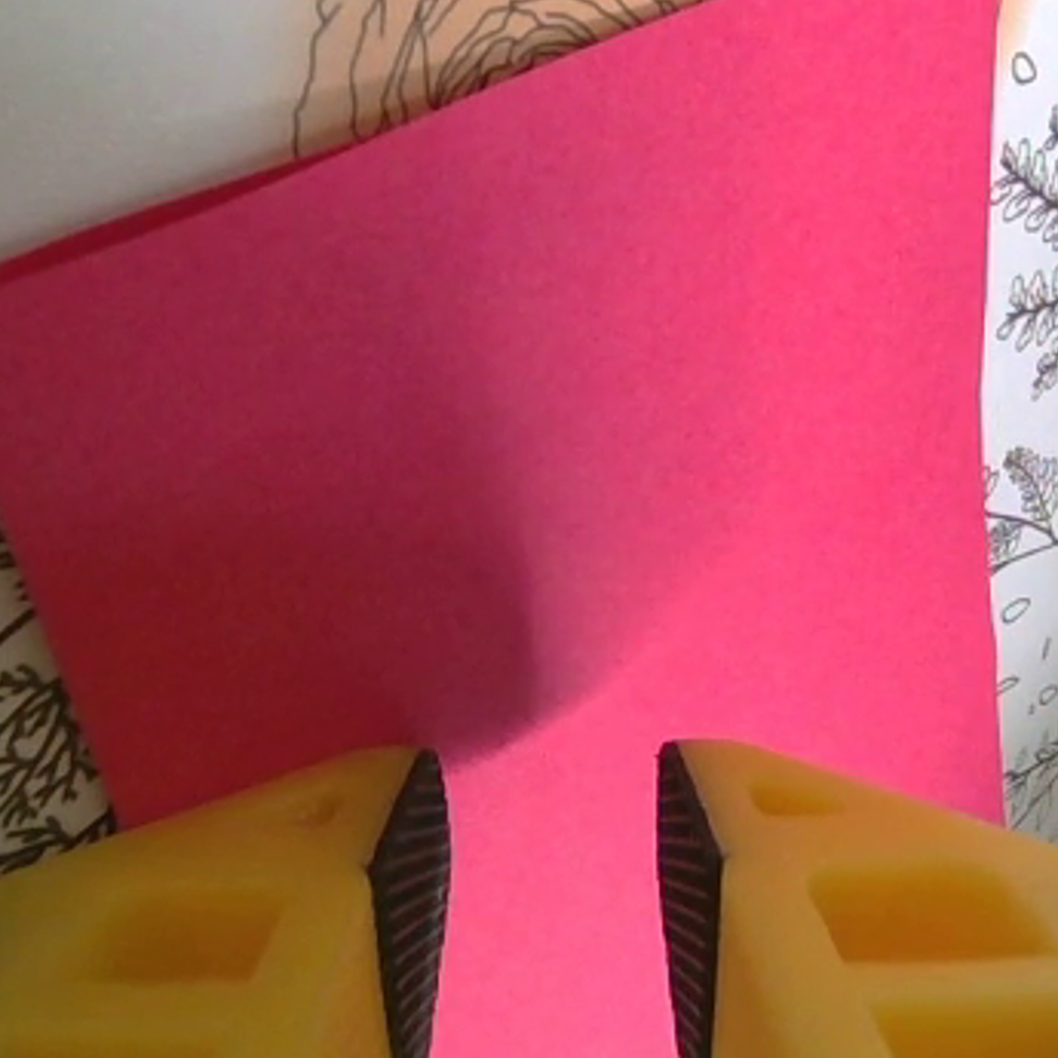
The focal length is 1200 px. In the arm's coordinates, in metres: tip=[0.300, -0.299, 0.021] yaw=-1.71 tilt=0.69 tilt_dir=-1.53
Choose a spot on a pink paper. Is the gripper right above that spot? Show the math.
Pink paper: at (522, 437)
Where the gripper would land: (502, 756)
Gap right in the image ≈ 0.002 m
Gap up in the image ≈ 0.028 m
Image right, in the arm's axes = (cos(yaw), sin(yaw)) = (cos(-1.71), sin(-1.71)) = (-0.139, -0.990)
Image up, in the arm's axes = (-sin(yaw), cos(yaw)) = (0.990, -0.139)
Move = gap right × image right + gap up × image up = 0.002 × (-0.139, -0.990) + 0.028 × (0.990, -0.139) = (0.027, -0.006) m
Goal = tip + move = (0.300, -0.299) + (0.027, -0.006) = (0.327, -0.305) m
Length of the move = √(0.027² + (-0.006)²) = 0.028 m
Lined up (within 0.02 m)? 0.028 ≥ 0.02, so no
